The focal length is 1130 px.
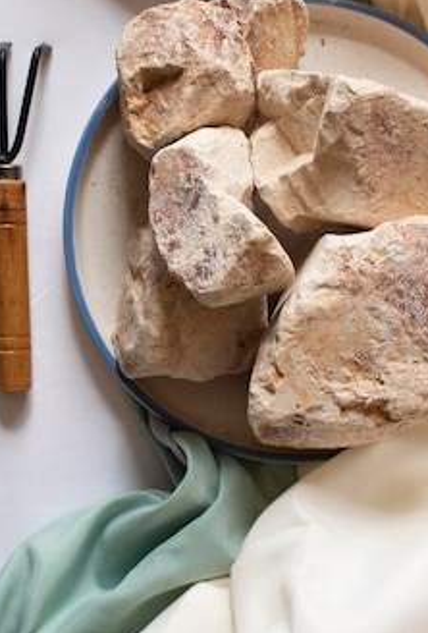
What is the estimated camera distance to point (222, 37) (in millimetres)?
808

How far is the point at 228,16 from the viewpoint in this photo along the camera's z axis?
0.82 metres

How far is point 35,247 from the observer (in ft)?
3.07

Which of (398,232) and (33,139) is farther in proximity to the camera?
(33,139)

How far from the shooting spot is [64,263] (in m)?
0.94

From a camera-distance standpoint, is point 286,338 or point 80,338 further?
point 80,338

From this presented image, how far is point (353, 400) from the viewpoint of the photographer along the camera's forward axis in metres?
0.79

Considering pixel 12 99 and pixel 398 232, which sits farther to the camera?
pixel 12 99

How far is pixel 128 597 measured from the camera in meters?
0.89

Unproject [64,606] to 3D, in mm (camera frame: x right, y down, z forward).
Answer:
(-120, 230, 917)

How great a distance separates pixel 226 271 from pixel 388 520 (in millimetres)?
241

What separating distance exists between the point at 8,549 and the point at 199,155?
388mm

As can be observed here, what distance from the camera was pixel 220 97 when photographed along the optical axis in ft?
2.65

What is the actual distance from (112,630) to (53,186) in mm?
360

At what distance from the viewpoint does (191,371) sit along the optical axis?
861 millimetres

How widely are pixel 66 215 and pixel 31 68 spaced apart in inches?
5.0

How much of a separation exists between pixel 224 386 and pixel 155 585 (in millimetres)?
162

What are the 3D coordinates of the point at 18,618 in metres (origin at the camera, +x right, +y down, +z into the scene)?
(-0.16, 0.24, 0.92)

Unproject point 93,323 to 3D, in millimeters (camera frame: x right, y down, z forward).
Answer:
(-97, 5, 904)

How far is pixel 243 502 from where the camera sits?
0.91 metres

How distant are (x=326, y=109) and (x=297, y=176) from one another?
0.06 meters
